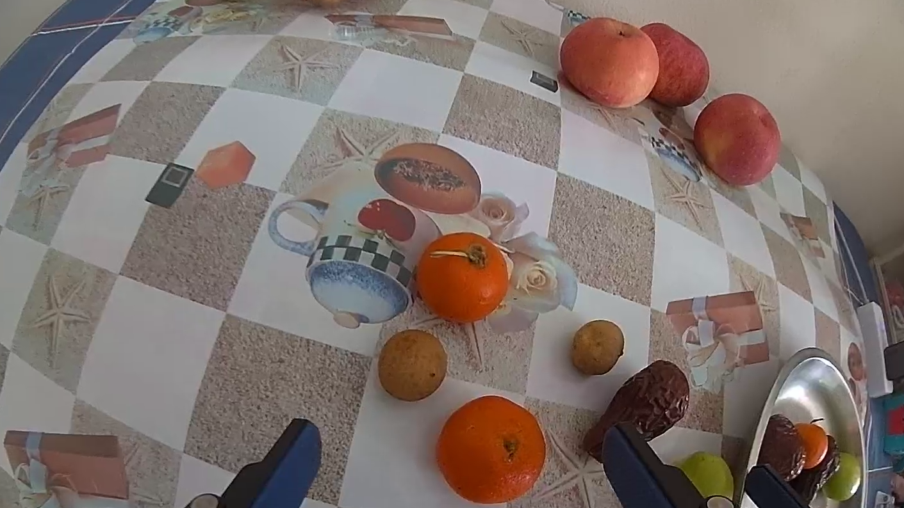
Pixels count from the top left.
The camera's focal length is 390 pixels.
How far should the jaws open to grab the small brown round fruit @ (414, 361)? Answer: 2.4cm.
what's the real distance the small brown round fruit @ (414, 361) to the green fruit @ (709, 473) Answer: 14.1cm.
